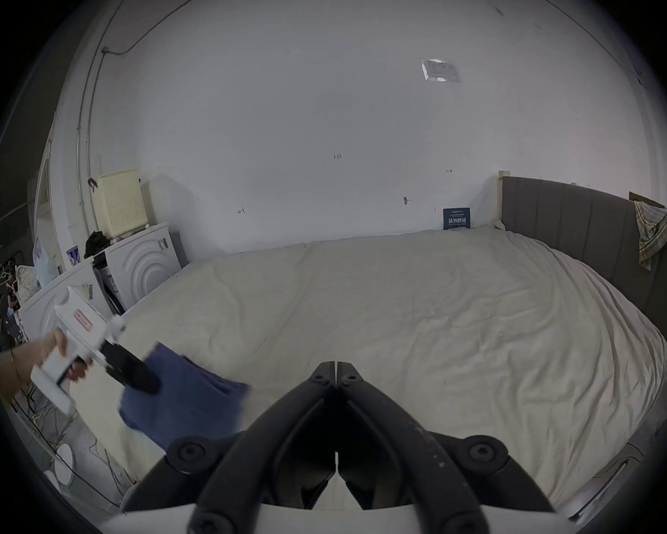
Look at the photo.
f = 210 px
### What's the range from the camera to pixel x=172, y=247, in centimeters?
122.9 cm

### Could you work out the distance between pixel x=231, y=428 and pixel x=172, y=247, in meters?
1.460 m

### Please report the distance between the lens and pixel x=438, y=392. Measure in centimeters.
27.0 cm

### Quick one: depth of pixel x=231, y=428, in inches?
9.4 in

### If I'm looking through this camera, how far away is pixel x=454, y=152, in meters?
0.936 m

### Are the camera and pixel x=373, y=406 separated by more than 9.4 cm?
No

